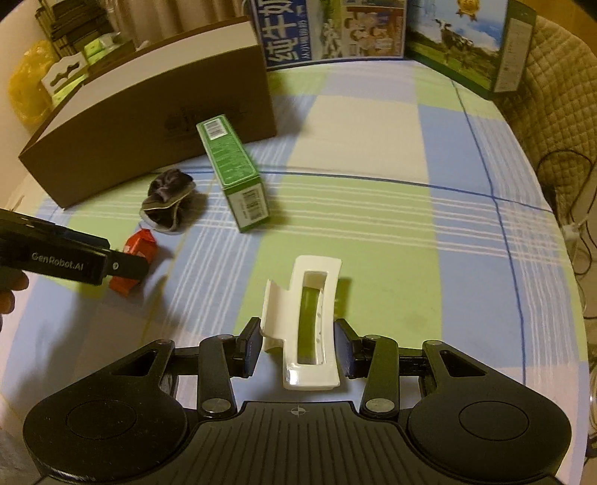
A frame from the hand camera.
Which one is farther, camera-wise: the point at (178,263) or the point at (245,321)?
the point at (178,263)

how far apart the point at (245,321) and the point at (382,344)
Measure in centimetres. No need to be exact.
13 centimeters

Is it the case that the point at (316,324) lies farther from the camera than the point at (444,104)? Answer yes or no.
no

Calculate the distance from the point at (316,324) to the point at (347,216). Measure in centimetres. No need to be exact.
12 centimeters

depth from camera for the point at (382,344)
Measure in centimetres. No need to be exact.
9 centimeters

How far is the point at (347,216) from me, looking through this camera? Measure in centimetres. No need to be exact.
24 centimeters

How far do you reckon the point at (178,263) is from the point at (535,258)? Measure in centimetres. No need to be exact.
33 centimeters

